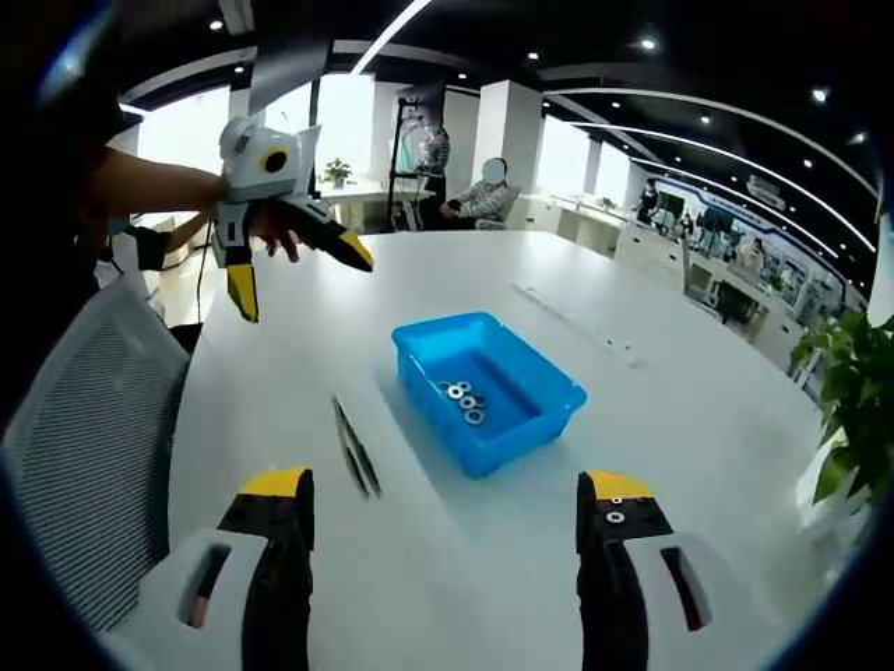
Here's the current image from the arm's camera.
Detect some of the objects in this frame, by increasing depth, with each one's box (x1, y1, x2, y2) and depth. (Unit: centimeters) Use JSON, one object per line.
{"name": "black tweezers", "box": [332, 394, 381, 498], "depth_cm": 22.3}
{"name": "blue plastic bin", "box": [393, 313, 587, 478], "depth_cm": 29.4}
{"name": "gray mesh chair", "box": [679, 239, 718, 317], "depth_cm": 140.5}
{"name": "white cabinet", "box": [615, 225, 683, 292], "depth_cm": 189.2}
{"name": "green potted plant", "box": [323, 158, 352, 189], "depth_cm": 261.7}
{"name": "white cabinet", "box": [527, 199, 563, 233], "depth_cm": 312.4}

